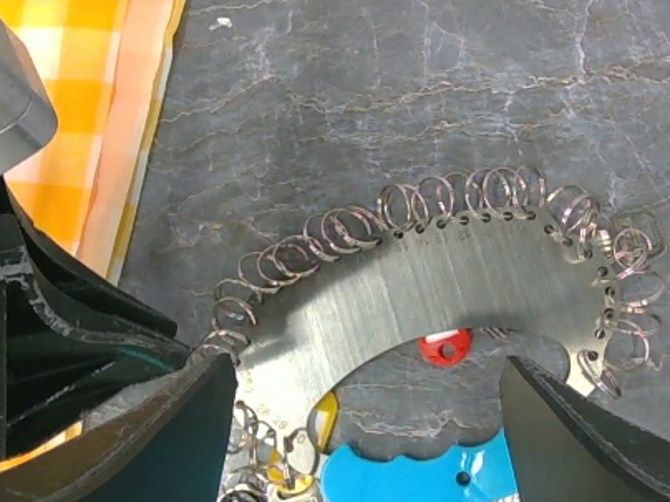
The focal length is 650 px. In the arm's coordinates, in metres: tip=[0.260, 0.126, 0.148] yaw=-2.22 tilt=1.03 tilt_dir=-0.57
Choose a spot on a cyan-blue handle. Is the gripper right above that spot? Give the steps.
Cyan-blue handle: at (405, 489)
Where the gripper would land: (412, 377)
Offset right in the image ~ -0.003 m
Offset up in the image ~ -0.046 m
Image right, in the arm's axes = (cos(yaw), sin(yaw)) = (cos(-2.22), sin(-2.22)) = (-0.605, -0.797)
Image up, in the arm's axes = (-sin(yaw), cos(yaw)) = (0.797, -0.605)
Move = offset right * image right + offset up * image up = -0.003 * (-0.605, -0.797) + (-0.046) * (0.797, -0.605) = (-0.035, 0.030) m
Goal = tip + move = (0.260, 0.126) + (-0.035, 0.030) = (0.225, 0.156) m
Distance to move = sqrt((-0.035)**2 + 0.030**2) = 0.046 m
Lined up (within 0.02 m)? 0.046 >= 0.02, so no
